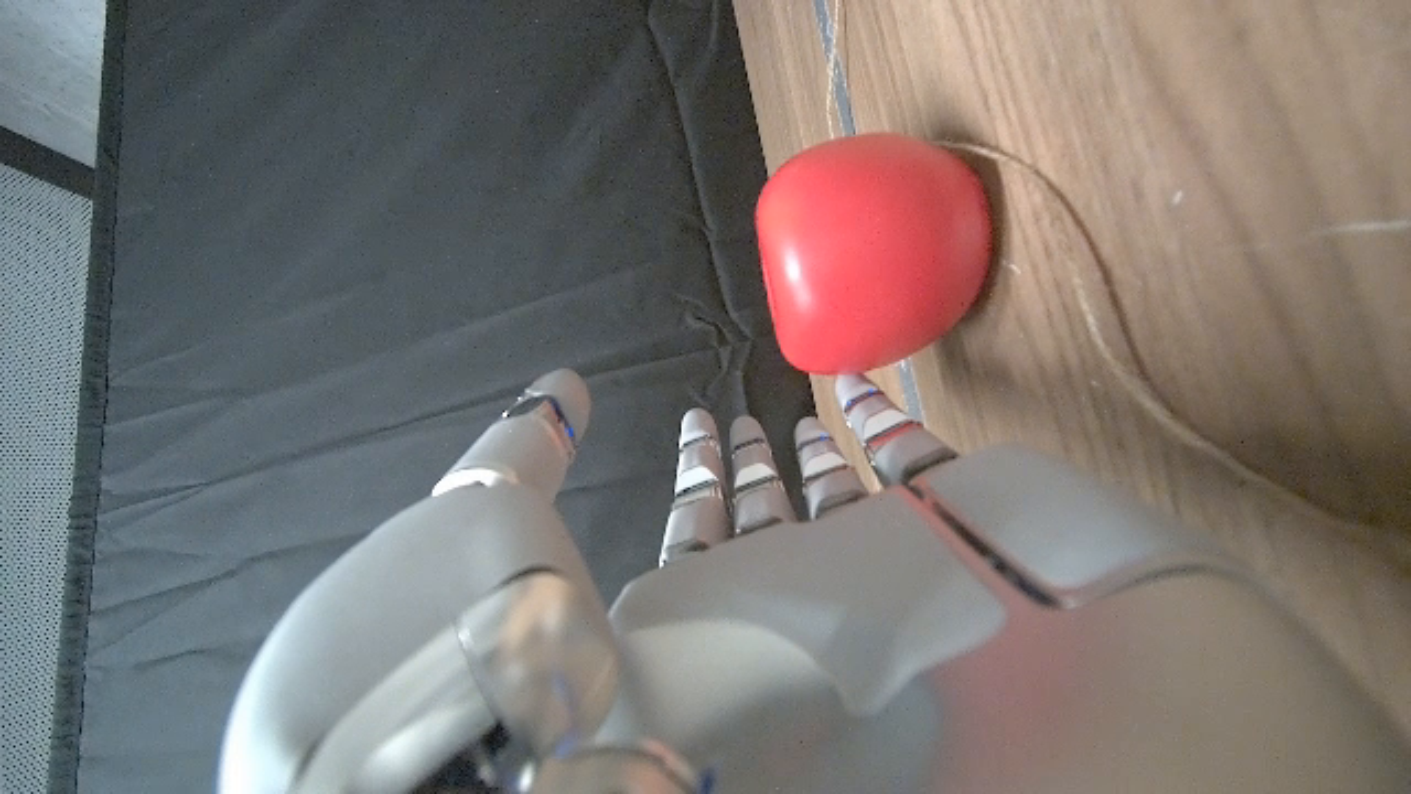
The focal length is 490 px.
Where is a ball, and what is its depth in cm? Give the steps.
Location: (869, 250)
Edges: (764, 267), (991, 234)
Apparent size = sqrt((991 - 764)**2 + (267 - 234)**2) = 229 px
True size ~ 7.0 cm
Distance = focal length * true size / apparent size = 490 * 7.0 / 229 = 15.0 cm
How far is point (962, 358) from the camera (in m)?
0.191
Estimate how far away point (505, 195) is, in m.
0.575
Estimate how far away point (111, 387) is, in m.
0.594
